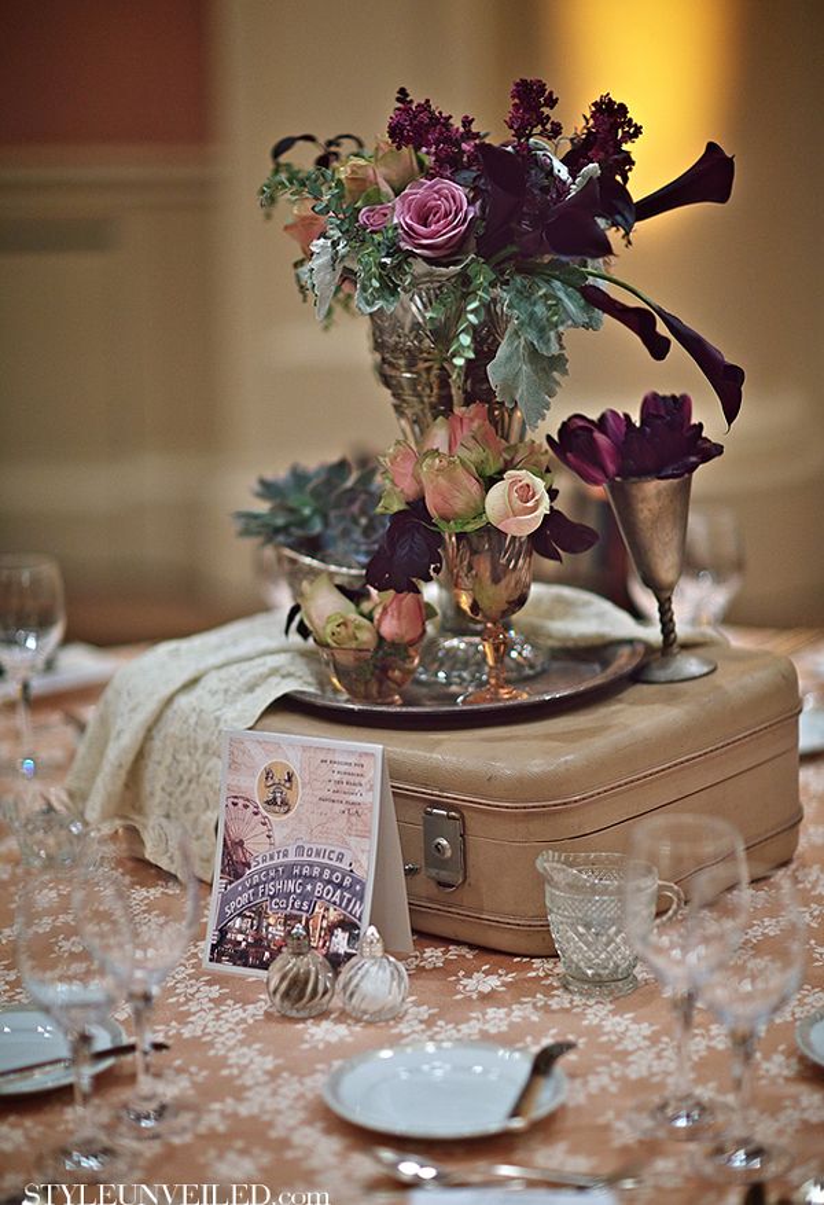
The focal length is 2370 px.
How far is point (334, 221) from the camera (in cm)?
192.8
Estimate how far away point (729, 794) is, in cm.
200.1
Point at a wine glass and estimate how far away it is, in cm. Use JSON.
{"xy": [687, 935], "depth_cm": 157.2}
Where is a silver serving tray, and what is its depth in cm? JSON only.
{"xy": [537, 690], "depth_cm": 201.5}
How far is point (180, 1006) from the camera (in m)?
1.795
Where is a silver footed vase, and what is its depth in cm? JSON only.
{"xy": [415, 414], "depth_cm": 205.8}
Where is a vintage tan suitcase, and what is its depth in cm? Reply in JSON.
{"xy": [578, 787], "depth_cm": 185.2}
